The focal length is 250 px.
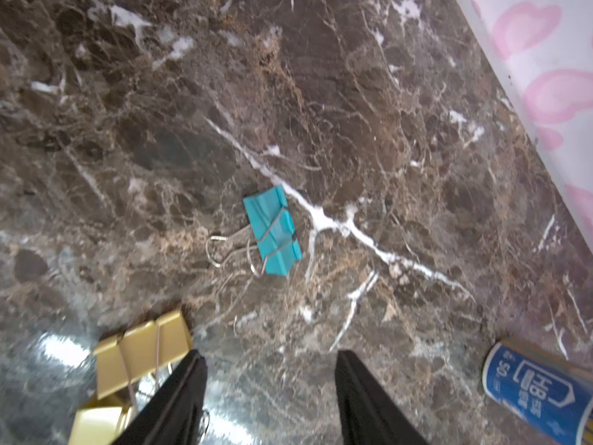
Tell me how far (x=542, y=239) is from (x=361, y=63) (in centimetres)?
27.3

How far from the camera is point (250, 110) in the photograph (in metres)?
0.158

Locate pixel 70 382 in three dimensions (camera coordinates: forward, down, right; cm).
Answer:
(13.4, 8.9, -13.4)

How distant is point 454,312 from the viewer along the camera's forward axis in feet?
0.842

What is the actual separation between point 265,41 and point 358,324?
20.8 centimetres

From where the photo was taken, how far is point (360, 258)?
0.206 metres

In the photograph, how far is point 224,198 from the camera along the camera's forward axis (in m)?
0.158

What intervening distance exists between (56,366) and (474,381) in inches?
14.42

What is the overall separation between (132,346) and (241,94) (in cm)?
15.8

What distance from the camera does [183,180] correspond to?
14.7 cm

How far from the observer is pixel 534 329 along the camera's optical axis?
0.312m

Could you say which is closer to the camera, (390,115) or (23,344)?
(23,344)

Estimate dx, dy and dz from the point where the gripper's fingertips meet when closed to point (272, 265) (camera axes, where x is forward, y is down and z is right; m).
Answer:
(0.071, -0.023, -0.007)

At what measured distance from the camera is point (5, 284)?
0.384 feet

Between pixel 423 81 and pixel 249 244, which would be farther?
pixel 423 81

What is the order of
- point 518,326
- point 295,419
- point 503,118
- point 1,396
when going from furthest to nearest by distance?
1. point 518,326
2. point 503,118
3. point 295,419
4. point 1,396

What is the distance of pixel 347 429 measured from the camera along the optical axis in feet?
0.286

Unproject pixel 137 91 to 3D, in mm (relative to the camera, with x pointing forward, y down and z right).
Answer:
(132, -70, -90)

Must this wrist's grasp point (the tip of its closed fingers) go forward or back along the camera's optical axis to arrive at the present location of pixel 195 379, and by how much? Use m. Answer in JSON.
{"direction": "back", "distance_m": 0.022}

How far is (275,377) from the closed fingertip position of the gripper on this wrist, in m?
0.111

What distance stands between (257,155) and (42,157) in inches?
4.61

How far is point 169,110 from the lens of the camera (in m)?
0.140

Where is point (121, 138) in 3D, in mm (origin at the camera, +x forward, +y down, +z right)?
(131, -45, -100)

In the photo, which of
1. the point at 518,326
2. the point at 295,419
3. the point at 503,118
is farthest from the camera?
the point at 518,326

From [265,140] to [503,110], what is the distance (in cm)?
23.1

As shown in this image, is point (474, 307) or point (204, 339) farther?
point (474, 307)

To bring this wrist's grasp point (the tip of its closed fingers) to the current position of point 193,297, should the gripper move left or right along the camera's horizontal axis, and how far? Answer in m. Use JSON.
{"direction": "left", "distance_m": 0.058}
